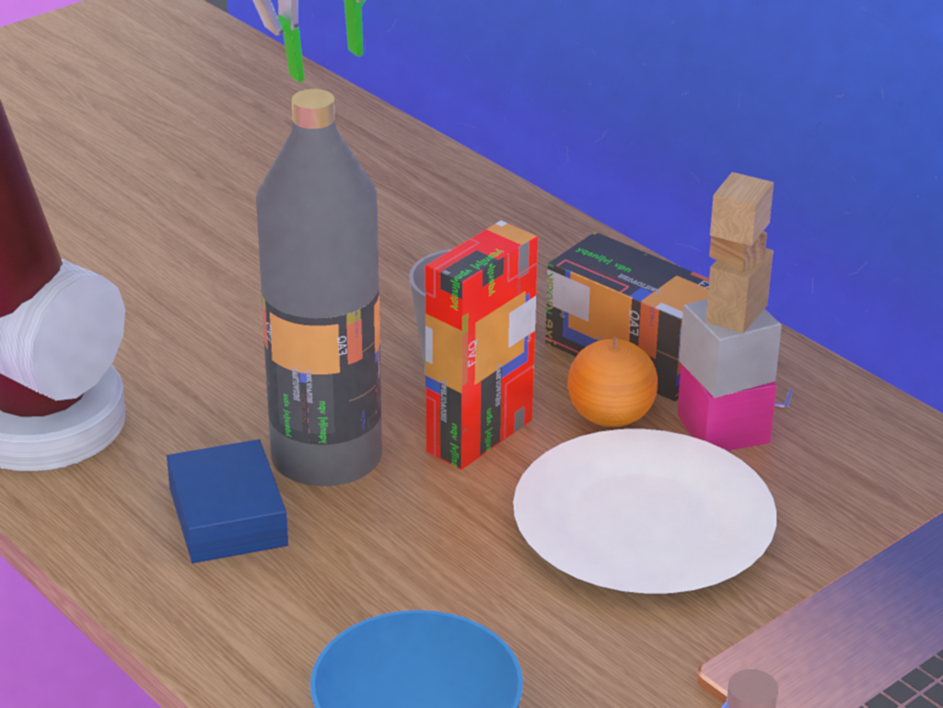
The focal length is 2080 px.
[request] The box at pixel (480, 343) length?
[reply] roughly 0.6 feet
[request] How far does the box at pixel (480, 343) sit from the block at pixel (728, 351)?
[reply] roughly 0.6 feet
